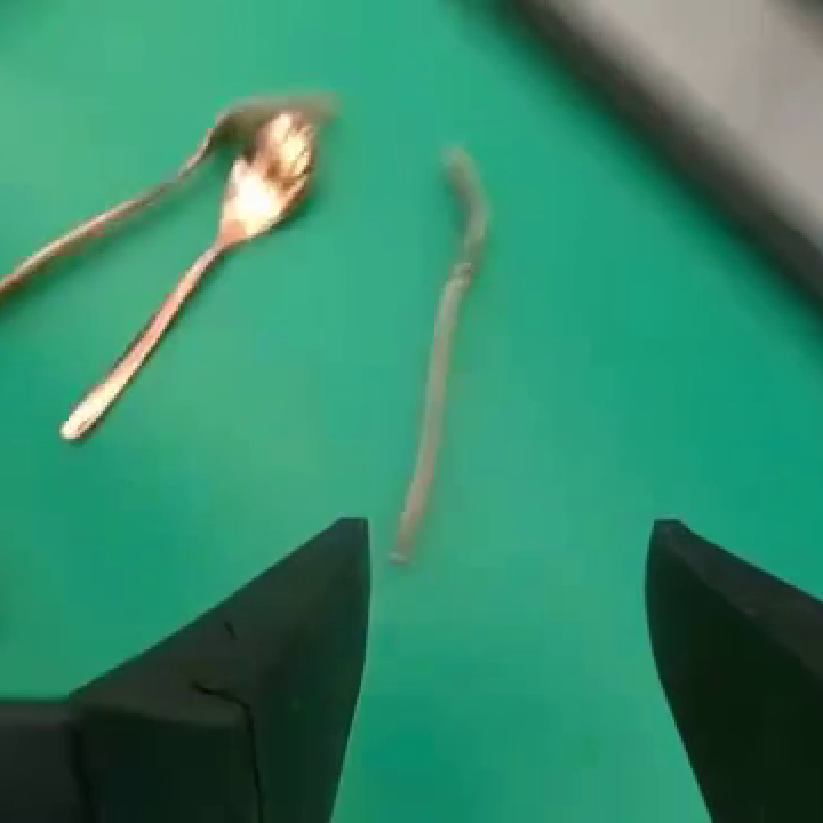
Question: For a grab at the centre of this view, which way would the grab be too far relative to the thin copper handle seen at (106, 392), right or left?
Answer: right

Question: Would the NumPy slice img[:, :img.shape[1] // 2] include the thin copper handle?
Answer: yes

